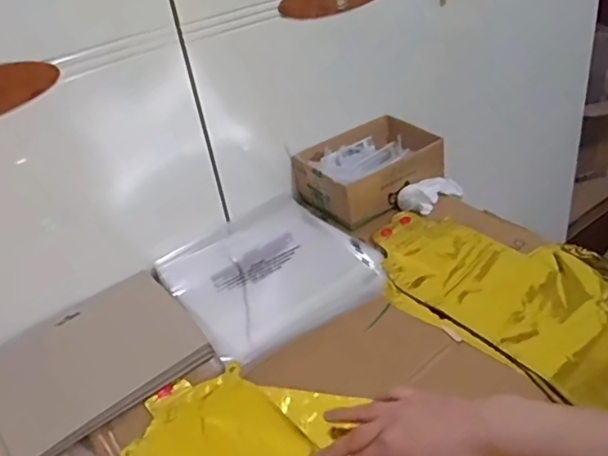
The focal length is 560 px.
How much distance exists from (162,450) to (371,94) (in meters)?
1.16

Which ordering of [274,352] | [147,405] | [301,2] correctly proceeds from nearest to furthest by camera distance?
[147,405] < [274,352] < [301,2]

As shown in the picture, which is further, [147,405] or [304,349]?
[304,349]

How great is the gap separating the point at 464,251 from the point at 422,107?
87.0cm

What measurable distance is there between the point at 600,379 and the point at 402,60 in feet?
3.45

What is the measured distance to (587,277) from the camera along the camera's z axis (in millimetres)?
600

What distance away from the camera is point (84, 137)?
0.66 metres

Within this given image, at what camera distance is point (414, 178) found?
0.76m

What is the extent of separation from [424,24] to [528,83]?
0.30 metres

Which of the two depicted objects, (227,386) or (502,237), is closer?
(227,386)

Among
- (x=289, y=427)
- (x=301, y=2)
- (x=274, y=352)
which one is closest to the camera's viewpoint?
(x=289, y=427)

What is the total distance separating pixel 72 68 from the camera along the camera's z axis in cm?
63.5

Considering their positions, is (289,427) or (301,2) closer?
(289,427)

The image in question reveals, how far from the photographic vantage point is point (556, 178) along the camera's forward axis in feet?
4.65

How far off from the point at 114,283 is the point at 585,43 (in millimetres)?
1102

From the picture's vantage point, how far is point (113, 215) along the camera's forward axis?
2.326 ft

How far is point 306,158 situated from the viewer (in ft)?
2.60

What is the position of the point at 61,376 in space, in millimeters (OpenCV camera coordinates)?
(-245, 150, 625)

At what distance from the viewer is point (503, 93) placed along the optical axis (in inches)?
53.03

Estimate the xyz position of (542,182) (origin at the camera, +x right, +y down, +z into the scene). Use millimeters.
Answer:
(650, -122, 1442)

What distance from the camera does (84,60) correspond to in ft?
2.10

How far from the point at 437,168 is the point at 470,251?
0.522 feet

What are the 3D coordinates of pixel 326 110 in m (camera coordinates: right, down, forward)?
(0.063, -0.317, 1.462)
